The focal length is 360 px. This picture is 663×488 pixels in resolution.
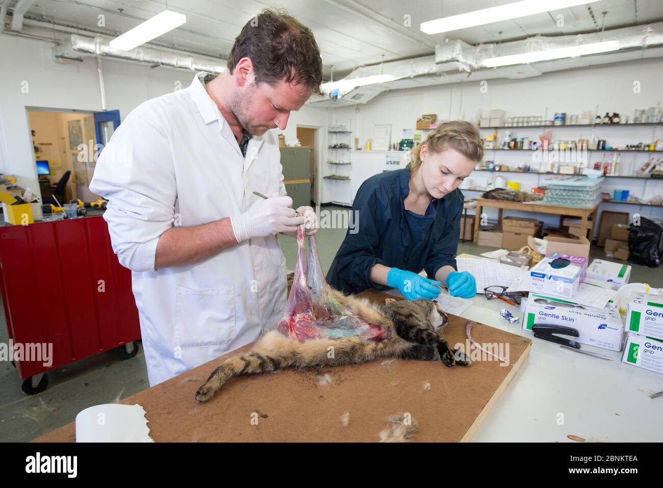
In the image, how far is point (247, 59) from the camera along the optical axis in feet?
3.62

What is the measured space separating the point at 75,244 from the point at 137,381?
43.0 inches

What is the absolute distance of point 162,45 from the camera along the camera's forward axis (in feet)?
21.0

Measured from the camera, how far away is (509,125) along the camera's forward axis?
267 inches

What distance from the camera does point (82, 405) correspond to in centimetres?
237

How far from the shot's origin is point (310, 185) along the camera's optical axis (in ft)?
29.7

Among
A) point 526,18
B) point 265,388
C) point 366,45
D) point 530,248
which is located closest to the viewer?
point 265,388

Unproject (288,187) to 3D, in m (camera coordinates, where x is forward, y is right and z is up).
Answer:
(8.12, -0.97, 1.29)

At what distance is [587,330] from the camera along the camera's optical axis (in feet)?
4.22

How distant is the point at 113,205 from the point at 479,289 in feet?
5.34

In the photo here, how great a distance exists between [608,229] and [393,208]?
627 centimetres

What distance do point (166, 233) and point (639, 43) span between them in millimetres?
6261

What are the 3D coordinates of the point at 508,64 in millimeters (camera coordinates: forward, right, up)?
(5594, 2782, 2822)

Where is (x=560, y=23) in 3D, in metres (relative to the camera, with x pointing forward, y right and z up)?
(5.04, 3.25, 3.13)

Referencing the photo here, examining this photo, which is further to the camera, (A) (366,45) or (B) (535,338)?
(A) (366,45)

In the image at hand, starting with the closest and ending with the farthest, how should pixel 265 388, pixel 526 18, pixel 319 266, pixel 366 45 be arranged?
pixel 265 388
pixel 319 266
pixel 526 18
pixel 366 45

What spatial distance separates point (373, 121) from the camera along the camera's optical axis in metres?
9.45

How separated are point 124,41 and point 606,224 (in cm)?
775

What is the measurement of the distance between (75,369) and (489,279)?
3095mm

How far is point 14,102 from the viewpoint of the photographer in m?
5.32

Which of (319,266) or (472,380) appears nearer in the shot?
(472,380)

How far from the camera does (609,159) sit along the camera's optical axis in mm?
6039

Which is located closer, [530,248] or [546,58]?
[530,248]
